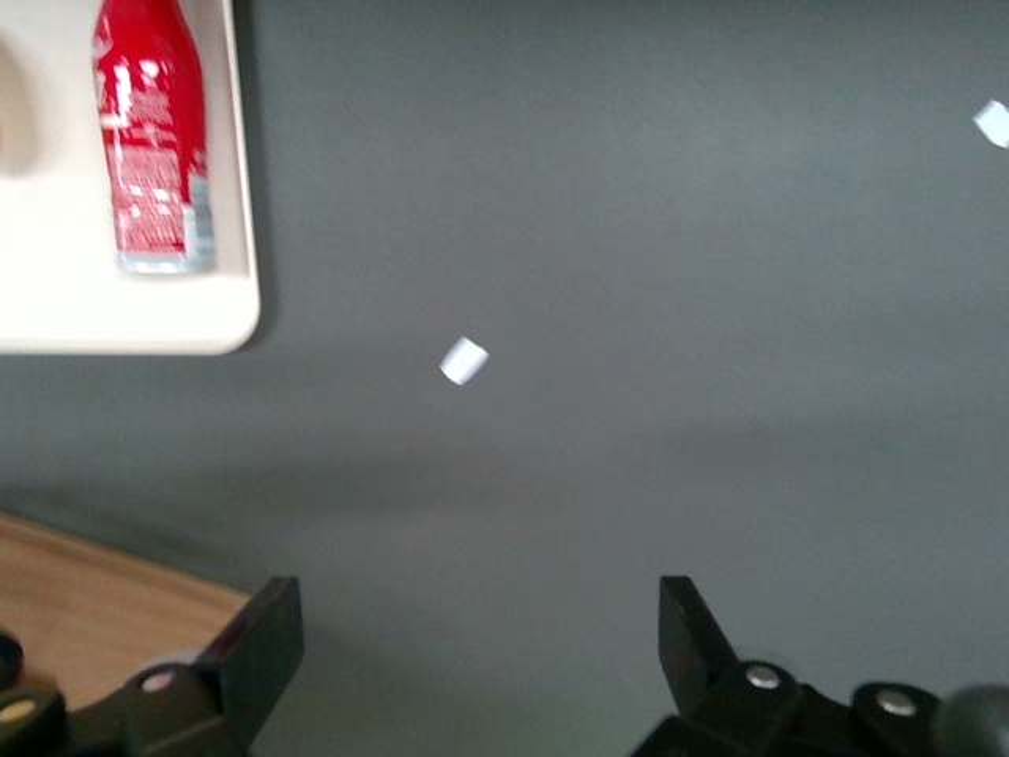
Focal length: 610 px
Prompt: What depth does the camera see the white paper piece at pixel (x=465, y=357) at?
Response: Maybe 40.8 centimeters.

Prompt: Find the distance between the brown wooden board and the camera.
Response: Its depth is about 37.2 centimeters.

